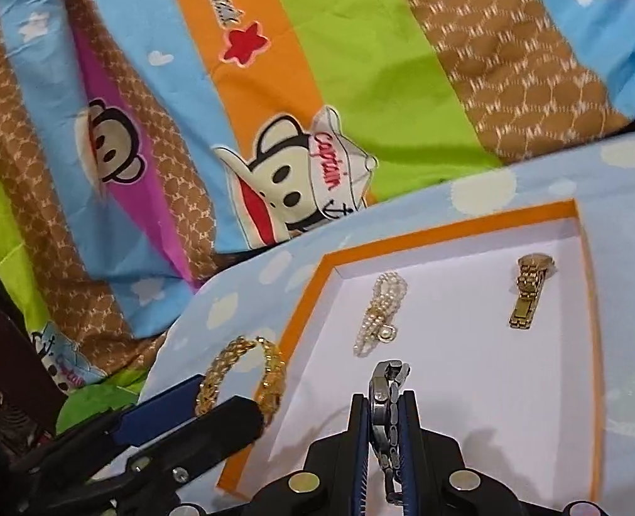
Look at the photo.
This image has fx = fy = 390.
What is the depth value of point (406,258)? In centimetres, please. 29.9 cm
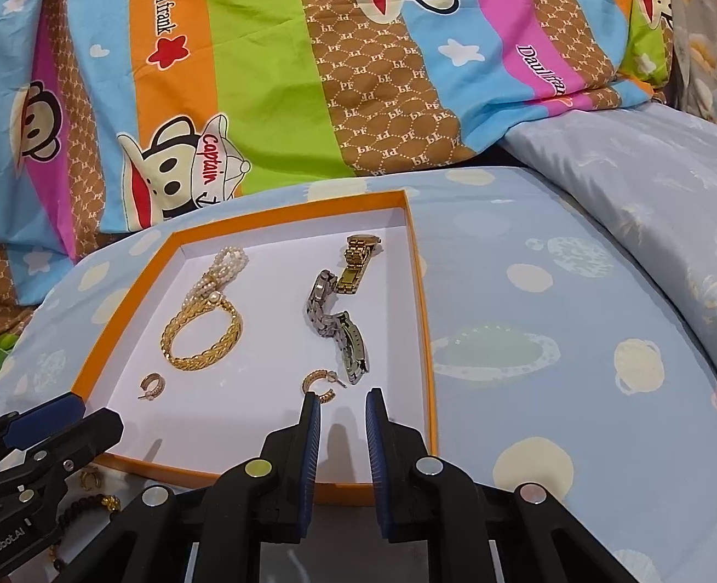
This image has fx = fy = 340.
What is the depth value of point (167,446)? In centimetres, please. 14.5 cm
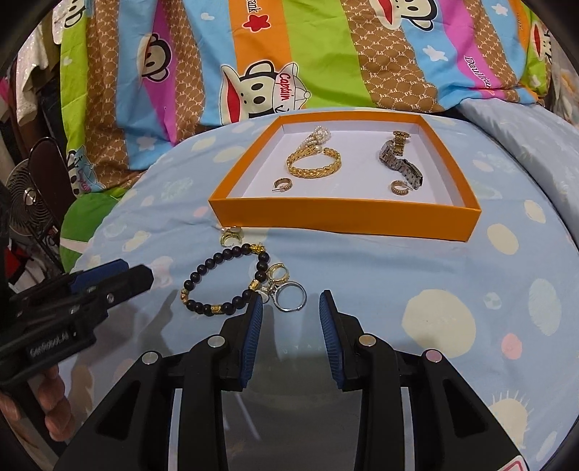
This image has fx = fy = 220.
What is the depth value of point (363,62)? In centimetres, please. 34.9 cm
